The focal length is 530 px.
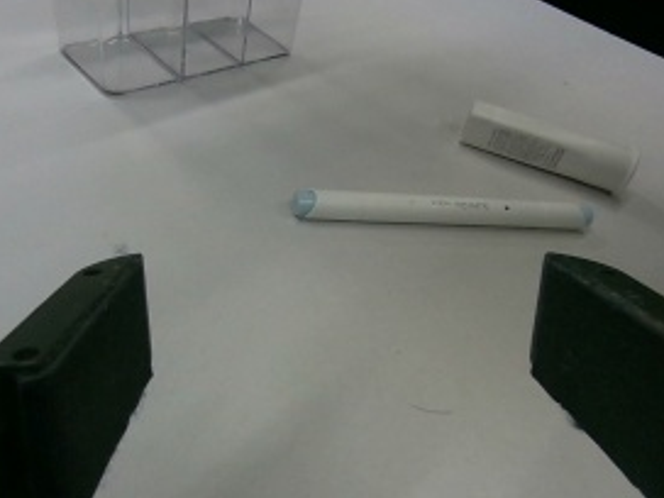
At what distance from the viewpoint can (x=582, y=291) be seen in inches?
3.49

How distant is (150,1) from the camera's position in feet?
0.786

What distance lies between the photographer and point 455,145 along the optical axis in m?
0.301

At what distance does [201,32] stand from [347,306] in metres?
0.170

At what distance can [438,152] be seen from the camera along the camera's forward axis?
0.292 m

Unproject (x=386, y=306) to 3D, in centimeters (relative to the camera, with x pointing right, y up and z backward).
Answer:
(2.1, -2.2, -20.4)

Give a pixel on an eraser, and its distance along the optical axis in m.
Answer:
(550, 145), 0.288 m

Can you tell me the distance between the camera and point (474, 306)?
0.707 ft

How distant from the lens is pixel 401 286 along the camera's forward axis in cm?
21.3

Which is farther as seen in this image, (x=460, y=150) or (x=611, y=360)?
(x=460, y=150)

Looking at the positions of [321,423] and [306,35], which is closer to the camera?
[321,423]

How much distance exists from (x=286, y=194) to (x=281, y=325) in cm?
7.3

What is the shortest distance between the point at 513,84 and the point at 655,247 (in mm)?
160

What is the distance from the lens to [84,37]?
0.829ft

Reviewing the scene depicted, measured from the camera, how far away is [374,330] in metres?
0.195

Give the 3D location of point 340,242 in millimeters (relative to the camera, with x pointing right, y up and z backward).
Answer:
(3, 3, -223)

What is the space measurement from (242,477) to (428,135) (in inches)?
8.57

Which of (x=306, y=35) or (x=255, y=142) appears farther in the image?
(x=306, y=35)
